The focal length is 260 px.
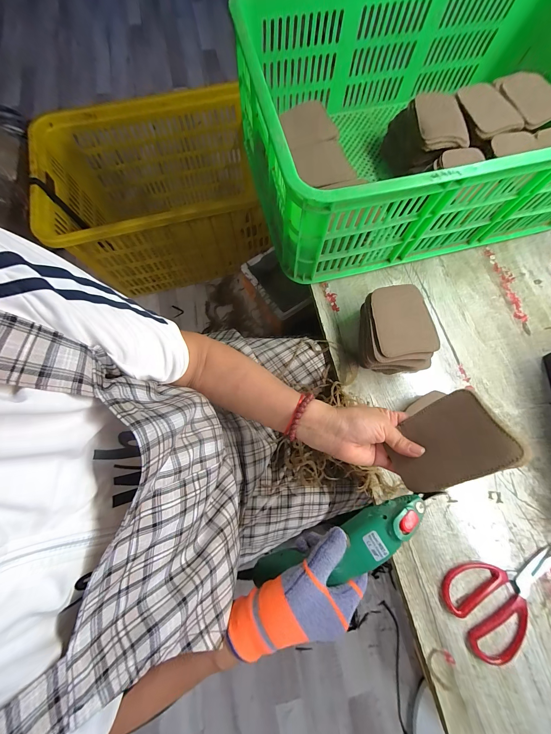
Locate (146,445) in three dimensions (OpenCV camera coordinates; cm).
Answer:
(-8.4, 5.1, 17.3)

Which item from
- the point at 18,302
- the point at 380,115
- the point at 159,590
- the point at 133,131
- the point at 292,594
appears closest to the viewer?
the point at 18,302

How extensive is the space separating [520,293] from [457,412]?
1.307 feet

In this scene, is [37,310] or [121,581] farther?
[121,581]

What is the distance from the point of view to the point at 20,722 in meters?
0.140

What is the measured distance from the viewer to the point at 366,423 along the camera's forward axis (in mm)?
308

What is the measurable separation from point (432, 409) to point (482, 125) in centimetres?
55.3

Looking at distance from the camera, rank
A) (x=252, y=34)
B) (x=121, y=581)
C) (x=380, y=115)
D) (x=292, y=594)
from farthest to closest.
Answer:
(x=380, y=115)
(x=252, y=34)
(x=292, y=594)
(x=121, y=581)

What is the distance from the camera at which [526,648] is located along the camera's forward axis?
1.187ft

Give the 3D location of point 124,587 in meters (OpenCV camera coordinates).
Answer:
(-0.109, 0.160, 0.192)

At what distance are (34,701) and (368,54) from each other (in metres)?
0.973

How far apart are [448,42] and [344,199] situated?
61.9cm

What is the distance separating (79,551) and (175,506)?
0.066 metres

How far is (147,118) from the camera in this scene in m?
0.951

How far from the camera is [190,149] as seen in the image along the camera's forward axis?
3.527 ft

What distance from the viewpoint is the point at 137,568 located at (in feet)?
0.656

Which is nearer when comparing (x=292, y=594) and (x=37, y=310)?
(x=37, y=310)

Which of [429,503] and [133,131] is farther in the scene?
[133,131]

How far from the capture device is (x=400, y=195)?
33.5cm

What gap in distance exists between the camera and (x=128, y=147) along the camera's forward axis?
3.310ft

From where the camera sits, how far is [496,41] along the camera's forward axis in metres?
0.571

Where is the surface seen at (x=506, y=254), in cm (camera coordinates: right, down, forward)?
(47.2, -23.1, 54.0)

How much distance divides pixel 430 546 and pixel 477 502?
103mm
